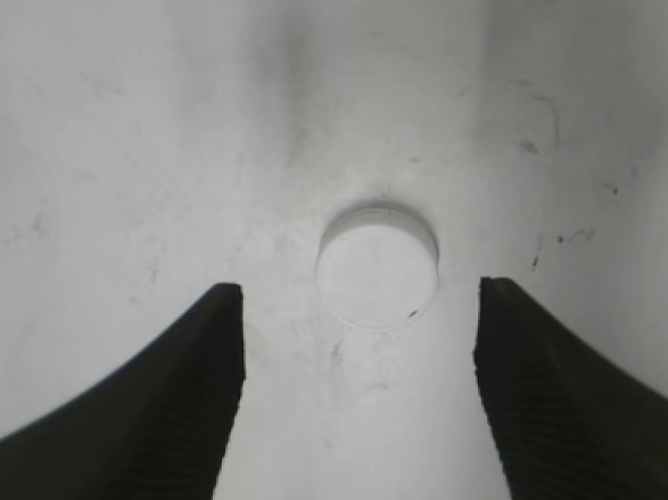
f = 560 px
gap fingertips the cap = 2.0 in.
